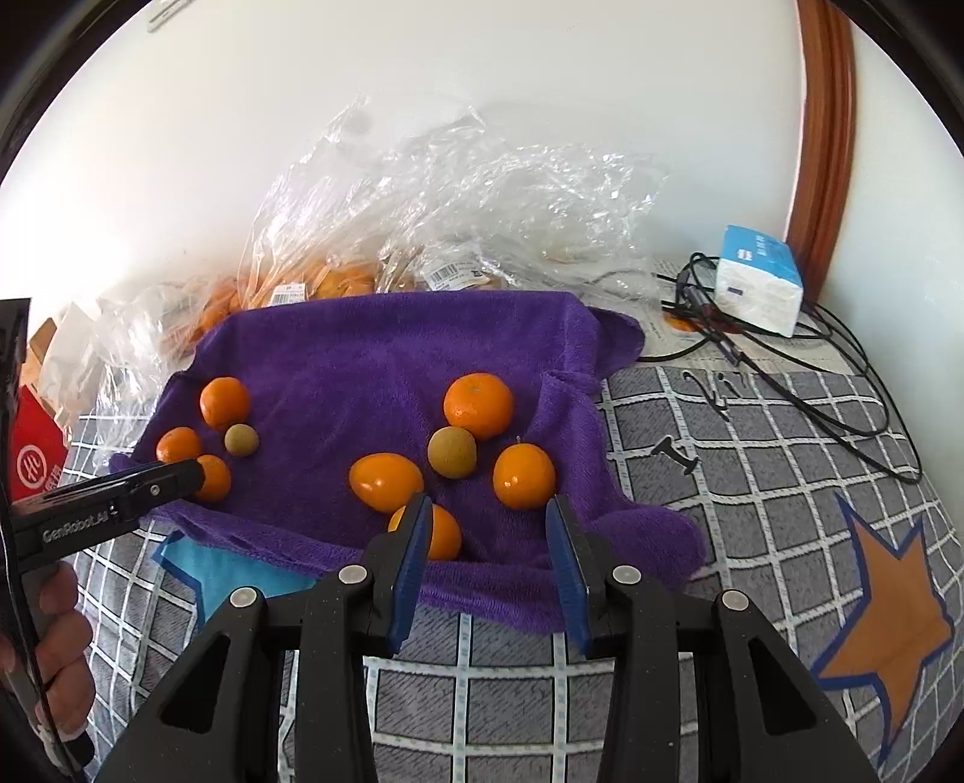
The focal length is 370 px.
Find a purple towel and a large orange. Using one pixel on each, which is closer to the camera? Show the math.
Purple towel: at (343, 379), depth: about 26.6 cm
Large orange: at (476, 403), depth: about 20.4 cm
Compare the depths: 20.4 < 26.6
Closer: large orange
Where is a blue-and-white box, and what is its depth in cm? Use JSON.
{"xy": [758, 278], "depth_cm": 25.3}
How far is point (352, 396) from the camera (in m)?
0.251
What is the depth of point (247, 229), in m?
0.364
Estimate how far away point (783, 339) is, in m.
0.268
